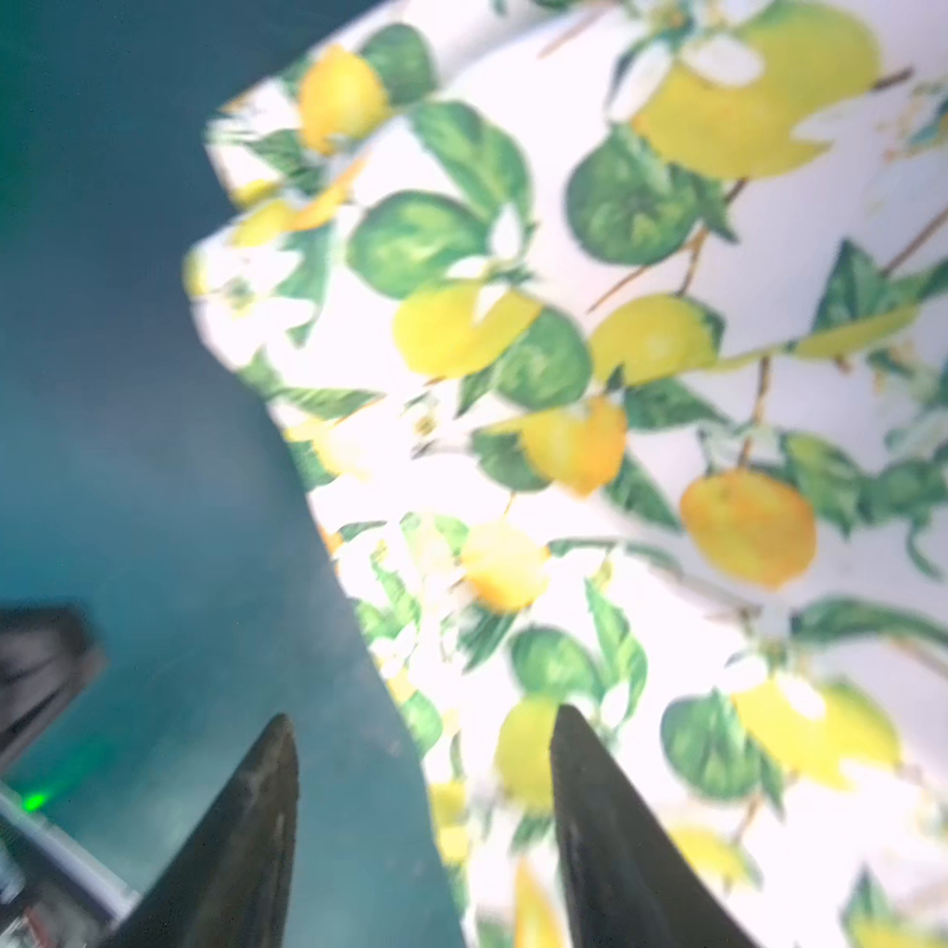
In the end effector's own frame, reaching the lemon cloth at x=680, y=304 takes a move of 53 mm right, 63 mm up and 41 mm forward.
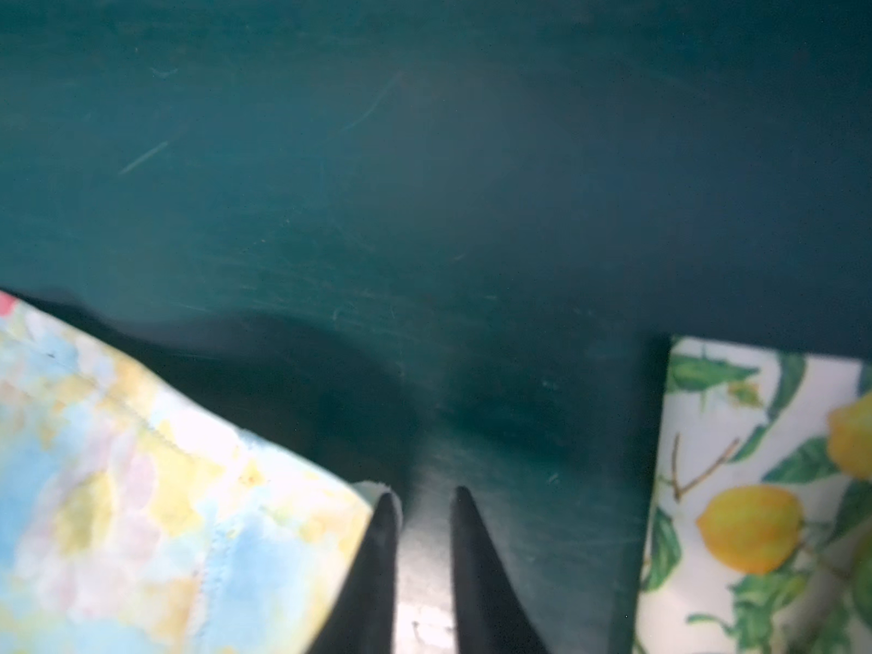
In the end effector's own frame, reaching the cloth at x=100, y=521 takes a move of 105 mm left, 29 mm down and 18 mm forward.
